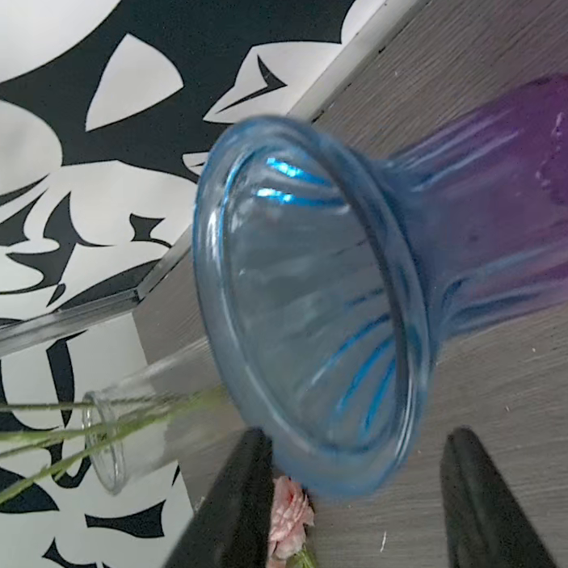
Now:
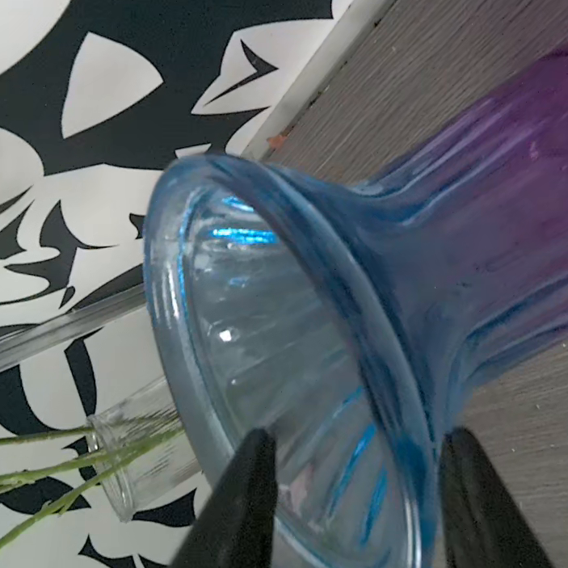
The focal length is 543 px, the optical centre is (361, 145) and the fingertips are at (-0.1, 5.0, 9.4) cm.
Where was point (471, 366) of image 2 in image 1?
[455, 307]
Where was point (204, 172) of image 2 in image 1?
[265, 129]
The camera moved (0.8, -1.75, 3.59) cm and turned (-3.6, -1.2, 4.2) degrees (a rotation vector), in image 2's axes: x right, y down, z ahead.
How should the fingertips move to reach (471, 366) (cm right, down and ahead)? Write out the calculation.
In image 1: (455, 307)
Lens distortion: small
Without the rotation = (455, 307) rotated by (3.6, 1.2, -4.2) degrees = (475, 263)
Parallax in y = 263 - 366 = -103 px
Pixels from centre = 263 - 145 = 118 px
Depth = (focal length * move down - pixels from centre * move ahead) / parallax = (543 * (-1.75) - 118 * 3.59) / (-103) = (-950.25 - 423.62) / (-103) = -1373.87 / (-103) = 13.3 cm
Right of the camera ~ 2.7 cm
Down from the camera ~ 5.1 cm
Offset = (right, down, depth) - fingertips = (2.7, 5.1, 13.3) - (-0.1, 5.0, 9.4) = (2.8, 0.1, 3.9) cm
Would closing now pinch that exact spot? no
